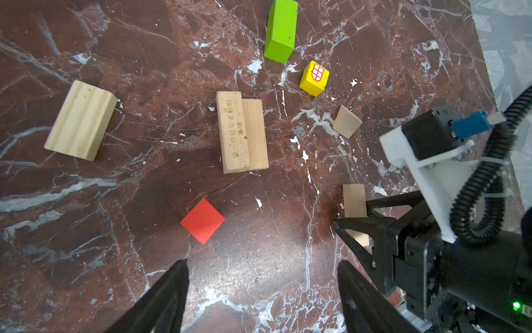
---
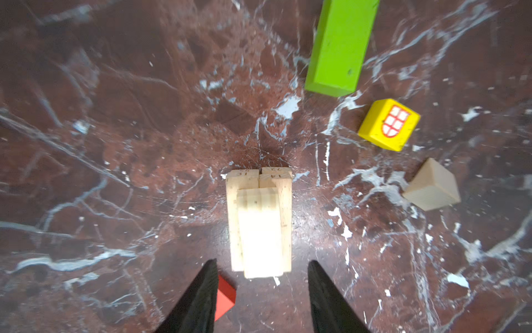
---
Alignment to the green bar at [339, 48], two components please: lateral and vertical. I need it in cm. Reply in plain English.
5 centimeters to the right and 10 centimeters up, then it's aligned.
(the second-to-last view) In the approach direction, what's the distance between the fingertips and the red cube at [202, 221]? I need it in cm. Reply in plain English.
8 centimeters from the fingertips.
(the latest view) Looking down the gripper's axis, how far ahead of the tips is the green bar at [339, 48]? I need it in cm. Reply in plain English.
Around 8 centimeters to go.
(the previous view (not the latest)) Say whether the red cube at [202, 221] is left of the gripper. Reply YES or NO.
YES.
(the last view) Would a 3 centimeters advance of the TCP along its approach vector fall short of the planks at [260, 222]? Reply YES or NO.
YES.
